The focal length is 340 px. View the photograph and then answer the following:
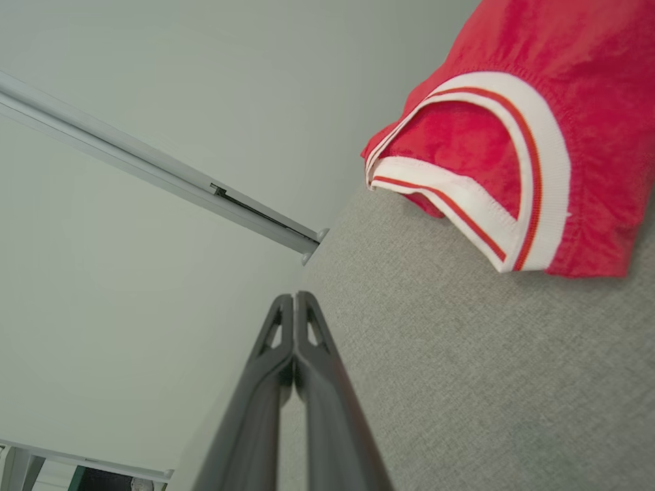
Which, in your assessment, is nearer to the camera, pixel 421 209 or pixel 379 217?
pixel 421 209

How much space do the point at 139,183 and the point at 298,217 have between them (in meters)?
0.326

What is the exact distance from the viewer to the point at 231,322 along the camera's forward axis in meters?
0.794

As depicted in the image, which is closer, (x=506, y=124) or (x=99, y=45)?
(x=506, y=124)

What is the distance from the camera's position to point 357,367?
0.816 feet

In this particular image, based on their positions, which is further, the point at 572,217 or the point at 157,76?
the point at 157,76

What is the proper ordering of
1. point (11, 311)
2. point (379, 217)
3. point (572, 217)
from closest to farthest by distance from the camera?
point (572, 217), point (379, 217), point (11, 311)

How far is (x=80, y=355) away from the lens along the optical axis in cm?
74.4

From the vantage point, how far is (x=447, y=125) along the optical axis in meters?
0.224

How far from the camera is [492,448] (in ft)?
0.492

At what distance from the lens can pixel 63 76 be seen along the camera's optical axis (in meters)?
0.548

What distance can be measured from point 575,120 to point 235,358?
82.9cm

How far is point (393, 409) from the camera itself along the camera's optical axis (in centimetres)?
20.2

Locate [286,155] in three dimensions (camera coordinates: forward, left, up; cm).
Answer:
(67.7, 8.2, 17.8)

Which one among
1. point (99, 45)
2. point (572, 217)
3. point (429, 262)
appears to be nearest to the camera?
point (572, 217)

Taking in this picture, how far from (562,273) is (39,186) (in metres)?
0.805

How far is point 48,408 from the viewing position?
2.544 feet

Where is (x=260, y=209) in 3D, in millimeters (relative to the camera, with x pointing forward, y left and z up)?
(687, 139, 74)

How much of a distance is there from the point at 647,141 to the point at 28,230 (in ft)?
2.880

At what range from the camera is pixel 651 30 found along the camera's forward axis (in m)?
0.149

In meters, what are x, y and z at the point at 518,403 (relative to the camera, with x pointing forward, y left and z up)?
(0.152, -0.084, -0.070)

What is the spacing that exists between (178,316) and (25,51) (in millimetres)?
574

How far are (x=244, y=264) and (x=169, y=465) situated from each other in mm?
727
